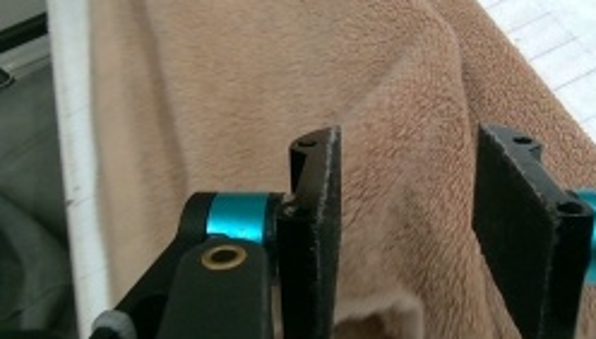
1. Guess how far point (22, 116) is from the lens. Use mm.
406 mm.
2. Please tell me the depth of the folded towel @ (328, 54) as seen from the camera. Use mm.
230 mm.
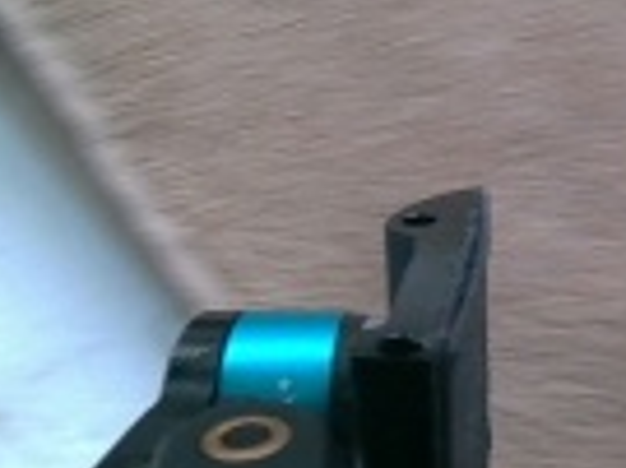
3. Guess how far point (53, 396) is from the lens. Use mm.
161 mm.
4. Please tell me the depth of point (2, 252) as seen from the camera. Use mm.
178 mm.
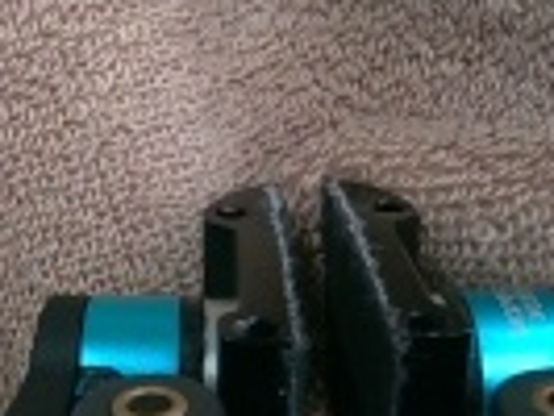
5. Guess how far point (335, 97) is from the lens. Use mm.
120 mm.
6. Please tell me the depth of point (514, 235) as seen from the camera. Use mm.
105 mm.
